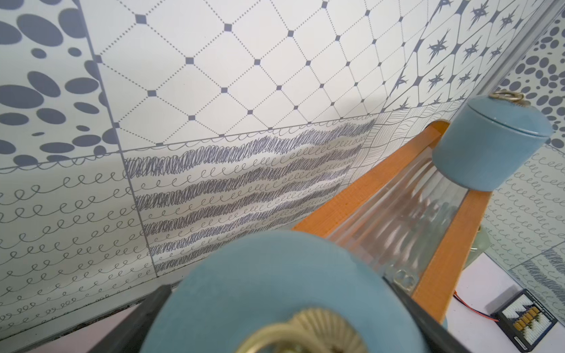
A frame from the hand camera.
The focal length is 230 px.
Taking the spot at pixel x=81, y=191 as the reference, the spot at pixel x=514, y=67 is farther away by 328 mm.
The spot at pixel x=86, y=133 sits 194 mm from the camera.
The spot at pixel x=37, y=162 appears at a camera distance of 189 mm.
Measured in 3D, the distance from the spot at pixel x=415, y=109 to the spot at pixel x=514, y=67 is 302 mm.
